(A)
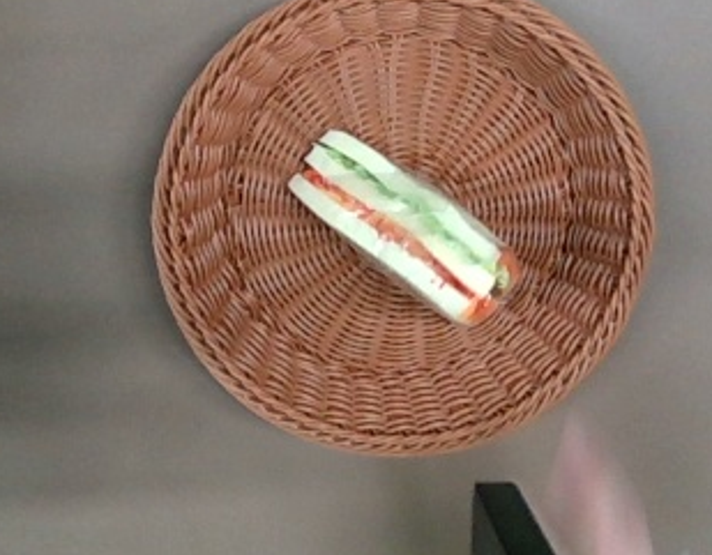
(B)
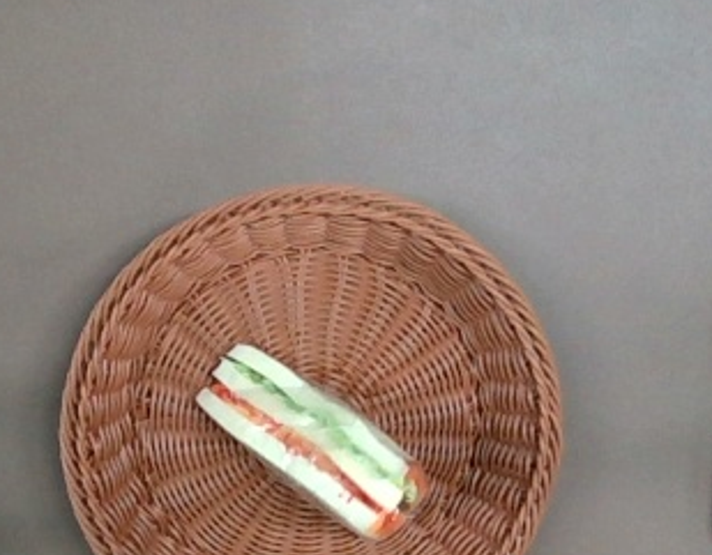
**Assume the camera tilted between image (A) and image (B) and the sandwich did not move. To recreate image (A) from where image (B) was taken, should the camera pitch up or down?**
Down.

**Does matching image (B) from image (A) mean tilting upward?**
Yes.

